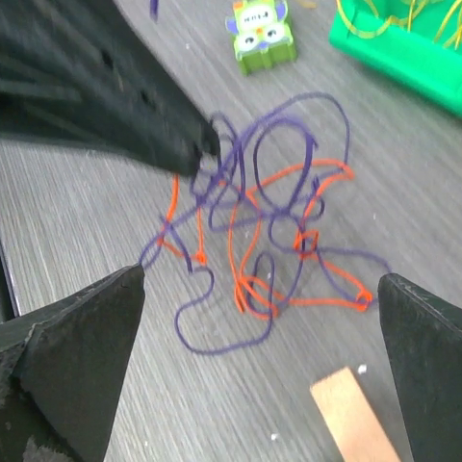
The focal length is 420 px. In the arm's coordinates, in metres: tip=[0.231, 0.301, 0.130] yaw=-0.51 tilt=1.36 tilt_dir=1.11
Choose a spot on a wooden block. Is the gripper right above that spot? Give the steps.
Wooden block: at (356, 430)
Spot straight below the gripper: (303, 346)
Offset right in the image: about 0.027 m
Offset up in the image: about -0.047 m
Image right, in the arm's axes = (cos(yaw), sin(yaw)) = (cos(-0.51), sin(-0.51)) = (0.873, -0.488)
Image up, in the arm's axes = (-sin(yaw), cos(yaw)) = (0.488, 0.873)
Move = offset right * image right + offset up * image up = 0.027 * (0.873, -0.488) + (-0.047) * (0.488, 0.873) = (0.001, -0.054) m
Goal = tip + move = (0.231, 0.301) + (0.001, -0.054) = (0.232, 0.247) m
Length of the move = sqrt(0.001^2 + (-0.054)^2) = 0.054 m
Lined up (within 0.02 m)? 0.054 >= 0.02, so no
